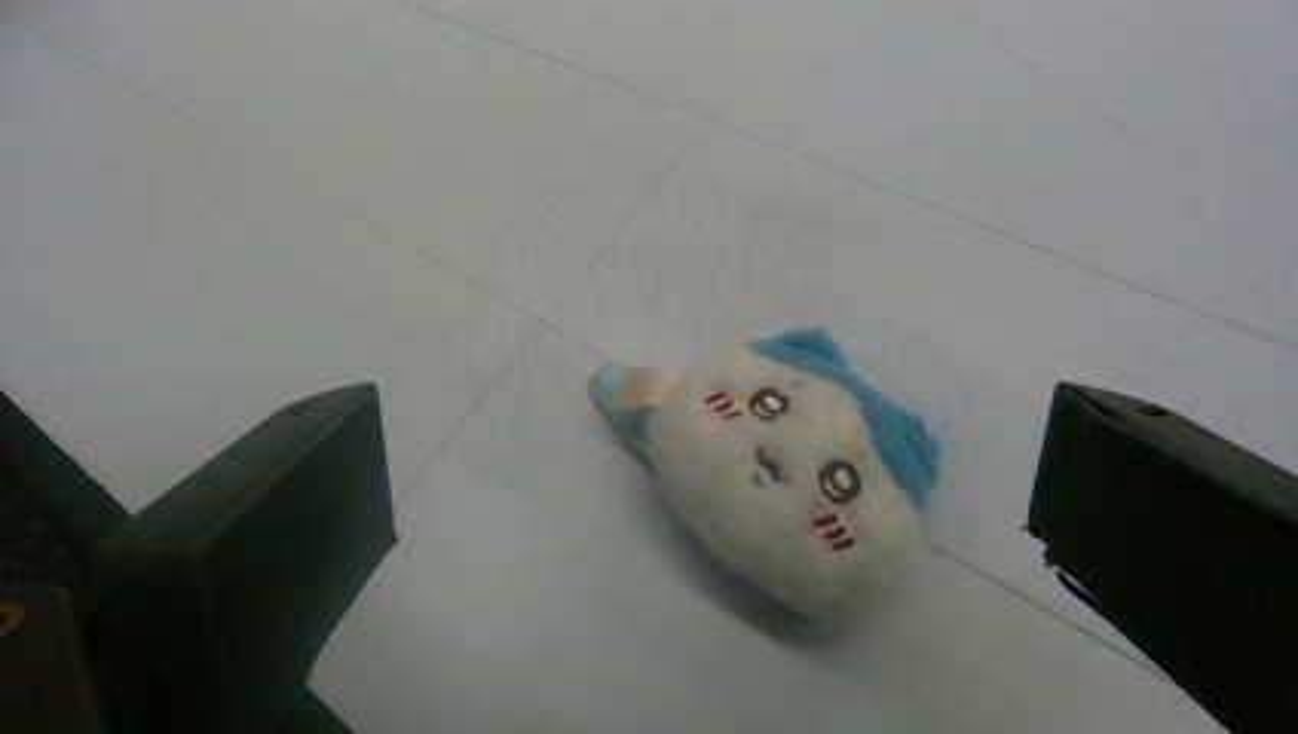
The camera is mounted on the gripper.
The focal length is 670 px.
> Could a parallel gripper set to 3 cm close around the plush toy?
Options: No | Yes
No
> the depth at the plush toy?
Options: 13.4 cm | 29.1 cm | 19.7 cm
13.4 cm
